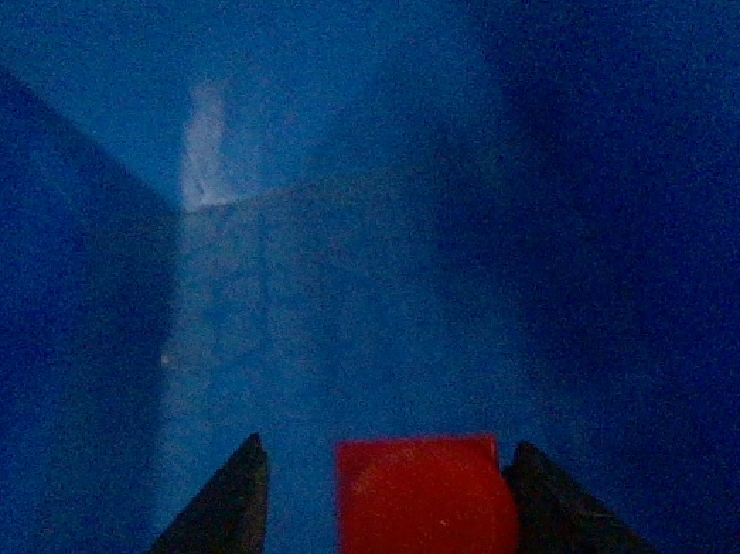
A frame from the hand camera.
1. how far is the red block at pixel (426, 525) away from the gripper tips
1.8 centimetres
